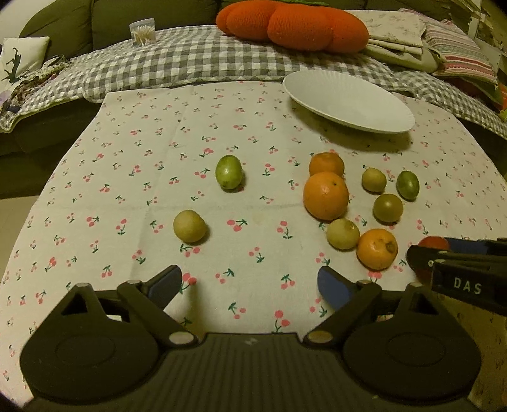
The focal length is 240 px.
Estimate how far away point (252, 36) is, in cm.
38.6
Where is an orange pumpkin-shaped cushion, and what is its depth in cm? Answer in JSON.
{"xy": [292, 25], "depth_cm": 33.1}
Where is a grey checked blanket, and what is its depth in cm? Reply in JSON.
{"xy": [196, 63], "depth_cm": 37.6}
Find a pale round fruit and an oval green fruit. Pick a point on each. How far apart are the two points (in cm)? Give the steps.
Pale round fruit: at (189, 226), depth ≈ 18.3 cm
Oval green fruit: at (228, 172), depth ≈ 22.0 cm
Offset in the image plane ≈ 5.6 cm
Depth offset = 22.0 − 18.3 = 3.7 cm
Total distance = √(offset in the image plane² + depth offset²) = √(5.6² + 3.7²) = 6.7 cm
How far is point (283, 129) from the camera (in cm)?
29.1
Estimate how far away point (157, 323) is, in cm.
6.7
